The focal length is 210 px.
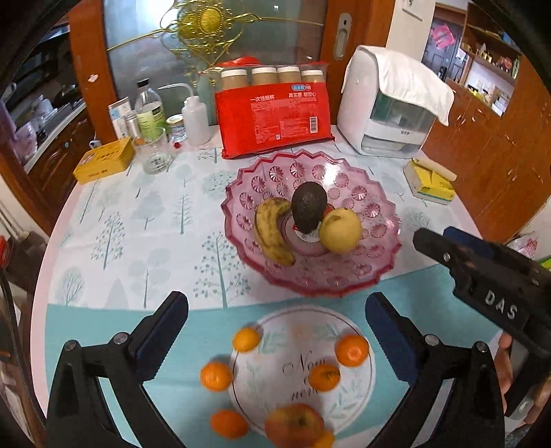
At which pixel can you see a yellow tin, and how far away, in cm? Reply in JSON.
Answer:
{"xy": [103, 160], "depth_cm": 39.0}

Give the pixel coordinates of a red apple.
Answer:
(294,426)

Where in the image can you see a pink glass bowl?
(375, 214)

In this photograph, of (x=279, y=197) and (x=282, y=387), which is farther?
(x=279, y=197)

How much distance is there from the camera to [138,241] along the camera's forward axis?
1.069 ft

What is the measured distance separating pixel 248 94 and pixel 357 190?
0.290m

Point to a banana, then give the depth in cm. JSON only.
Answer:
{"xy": [270, 224], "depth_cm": 29.3}

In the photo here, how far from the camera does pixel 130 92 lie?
0.410m

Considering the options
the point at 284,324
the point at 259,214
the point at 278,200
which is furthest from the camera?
the point at 278,200

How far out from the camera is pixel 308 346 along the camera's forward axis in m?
0.257

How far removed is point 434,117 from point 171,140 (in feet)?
2.419

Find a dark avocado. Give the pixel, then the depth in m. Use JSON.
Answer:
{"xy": [308, 205], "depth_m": 0.318}

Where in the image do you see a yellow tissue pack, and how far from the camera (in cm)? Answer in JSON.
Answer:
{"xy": [430, 183], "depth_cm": 40.6}

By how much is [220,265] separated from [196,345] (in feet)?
0.417

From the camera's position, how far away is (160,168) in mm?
424

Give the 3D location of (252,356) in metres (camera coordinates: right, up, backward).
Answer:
(-0.029, -0.162, -0.246)

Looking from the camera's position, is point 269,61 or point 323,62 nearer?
point 323,62

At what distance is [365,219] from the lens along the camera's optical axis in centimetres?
34.7

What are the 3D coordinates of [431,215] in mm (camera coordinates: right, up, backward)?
(385, 43, -413)

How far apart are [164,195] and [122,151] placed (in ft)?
0.694

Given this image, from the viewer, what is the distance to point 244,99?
367mm

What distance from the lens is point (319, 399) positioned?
21.3cm

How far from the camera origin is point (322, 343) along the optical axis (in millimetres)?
260
